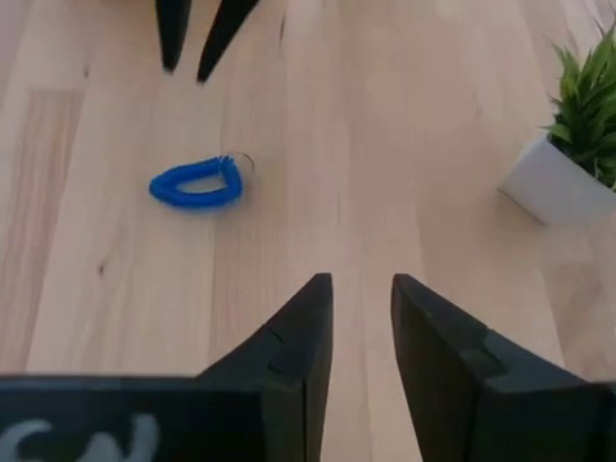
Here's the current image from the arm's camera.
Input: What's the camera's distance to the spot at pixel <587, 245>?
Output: 31.1 cm
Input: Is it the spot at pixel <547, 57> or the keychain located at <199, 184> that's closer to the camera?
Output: the keychain located at <199, 184>
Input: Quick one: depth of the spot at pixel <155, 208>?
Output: 27.0 cm
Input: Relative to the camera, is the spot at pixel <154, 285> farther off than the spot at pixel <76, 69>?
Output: no
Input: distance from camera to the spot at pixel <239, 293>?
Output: 25.8 cm
